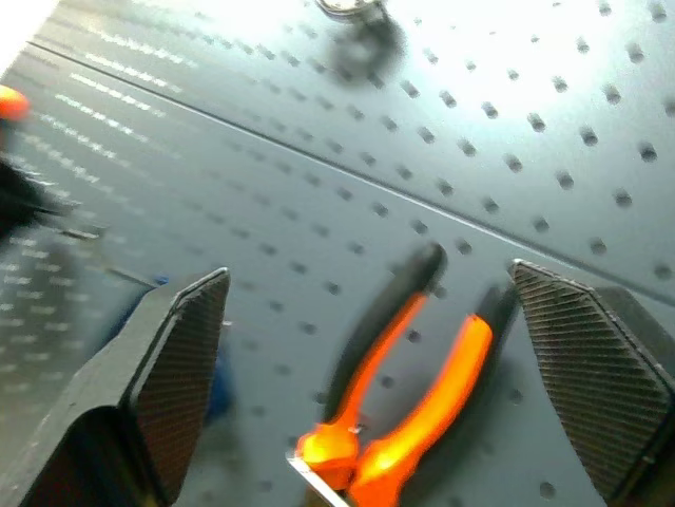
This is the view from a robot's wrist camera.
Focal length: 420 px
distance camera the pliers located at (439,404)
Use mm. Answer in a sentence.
In this image, the depth of the pliers located at (439,404) is roughly 158 millimeters.

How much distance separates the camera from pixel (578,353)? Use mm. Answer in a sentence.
The camera sees pixel (578,353) at a depth of 77 millimeters.

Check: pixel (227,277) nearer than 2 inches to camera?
nope

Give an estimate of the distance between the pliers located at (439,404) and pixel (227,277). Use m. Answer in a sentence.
The pliers located at (439,404) and pixel (227,277) are 0.103 meters apart.

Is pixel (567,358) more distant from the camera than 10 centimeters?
nope

